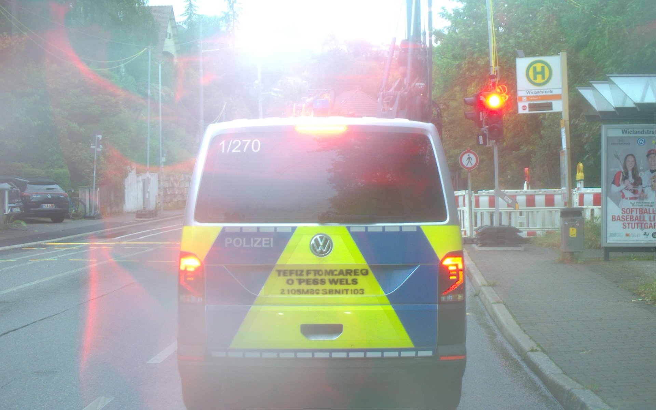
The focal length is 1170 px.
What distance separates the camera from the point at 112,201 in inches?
1685

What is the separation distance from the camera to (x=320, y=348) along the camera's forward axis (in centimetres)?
696

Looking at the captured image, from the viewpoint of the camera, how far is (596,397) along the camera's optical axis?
7795 mm

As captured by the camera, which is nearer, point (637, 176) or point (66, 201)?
point (637, 176)

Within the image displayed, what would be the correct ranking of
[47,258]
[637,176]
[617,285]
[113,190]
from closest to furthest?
1. [617,285]
2. [637,176]
3. [47,258]
4. [113,190]

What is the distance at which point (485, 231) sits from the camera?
22598 millimetres

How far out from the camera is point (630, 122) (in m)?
18.9

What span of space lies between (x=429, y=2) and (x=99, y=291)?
145 ft

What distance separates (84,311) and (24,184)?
22173mm

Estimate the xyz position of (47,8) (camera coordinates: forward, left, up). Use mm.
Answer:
(45035, 10706, 7344)

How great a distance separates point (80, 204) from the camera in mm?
37085

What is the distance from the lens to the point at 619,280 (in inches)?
632

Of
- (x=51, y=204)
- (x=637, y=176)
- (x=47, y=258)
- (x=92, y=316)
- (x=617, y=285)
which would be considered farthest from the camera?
(x=51, y=204)

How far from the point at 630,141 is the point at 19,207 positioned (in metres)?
19.0

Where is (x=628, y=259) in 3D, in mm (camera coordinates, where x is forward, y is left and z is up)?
(19617, -5072, -970)

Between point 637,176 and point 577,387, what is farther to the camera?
point 637,176

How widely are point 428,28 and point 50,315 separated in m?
46.4

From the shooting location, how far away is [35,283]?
16605 millimetres

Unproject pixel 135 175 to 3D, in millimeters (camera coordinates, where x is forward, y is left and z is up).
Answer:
(45610, 7431, 984)

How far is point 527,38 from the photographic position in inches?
1324

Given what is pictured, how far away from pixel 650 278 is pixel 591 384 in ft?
26.7

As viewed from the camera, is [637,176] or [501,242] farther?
[501,242]

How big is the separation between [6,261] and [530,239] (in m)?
10.4
